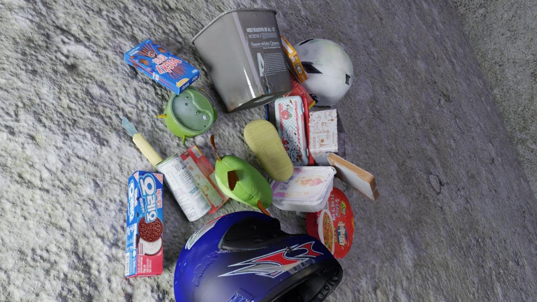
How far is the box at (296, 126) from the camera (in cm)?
110.5
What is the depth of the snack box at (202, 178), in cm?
90.6
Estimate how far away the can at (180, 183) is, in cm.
84.2
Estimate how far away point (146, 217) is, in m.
0.744
